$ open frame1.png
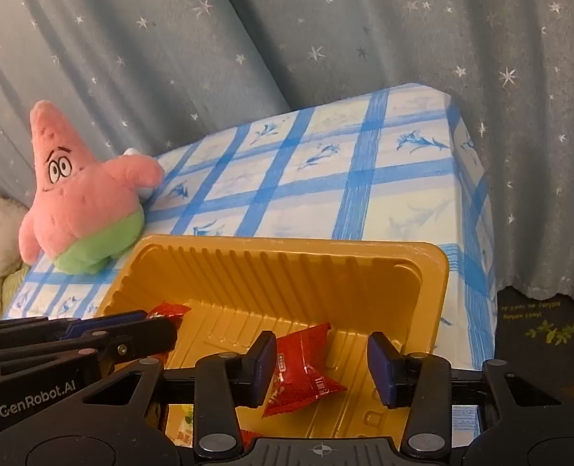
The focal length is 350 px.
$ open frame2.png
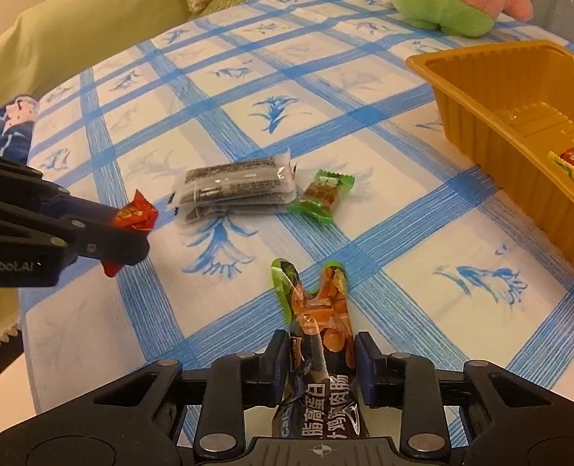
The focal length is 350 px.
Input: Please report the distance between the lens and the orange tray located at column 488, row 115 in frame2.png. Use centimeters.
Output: 18.3 cm
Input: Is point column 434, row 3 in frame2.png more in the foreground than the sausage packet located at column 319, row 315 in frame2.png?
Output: no
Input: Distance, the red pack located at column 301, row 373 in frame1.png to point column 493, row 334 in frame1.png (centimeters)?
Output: 14.4 cm
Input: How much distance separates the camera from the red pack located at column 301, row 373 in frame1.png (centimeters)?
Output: 19.5 cm
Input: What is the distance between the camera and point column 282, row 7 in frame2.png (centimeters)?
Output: 54.8 cm
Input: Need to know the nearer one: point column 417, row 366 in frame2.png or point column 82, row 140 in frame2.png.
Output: point column 417, row 366 in frame2.png
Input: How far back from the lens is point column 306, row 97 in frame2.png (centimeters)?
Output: 33.1 cm
